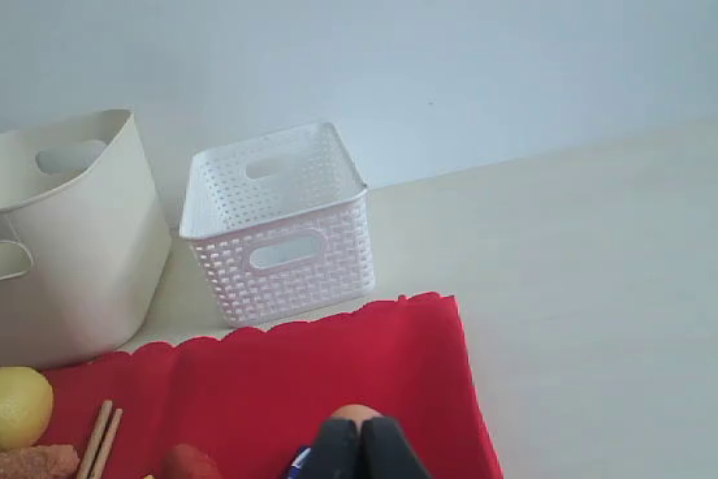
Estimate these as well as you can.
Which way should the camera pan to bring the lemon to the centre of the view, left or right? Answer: left
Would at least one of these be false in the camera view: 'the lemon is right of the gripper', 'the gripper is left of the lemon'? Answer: yes
